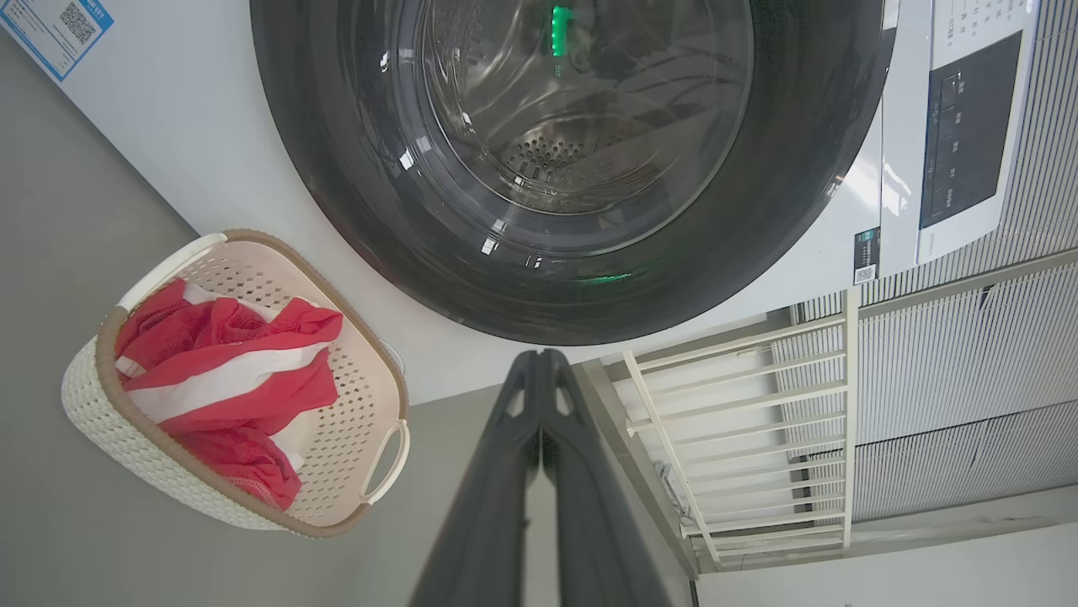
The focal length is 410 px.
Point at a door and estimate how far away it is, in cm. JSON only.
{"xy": [338, 169], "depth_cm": 39.2}
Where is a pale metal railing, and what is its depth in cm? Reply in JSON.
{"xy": [741, 404], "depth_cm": 175.1}
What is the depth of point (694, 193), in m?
0.401
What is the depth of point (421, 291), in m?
0.446
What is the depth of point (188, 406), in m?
0.333
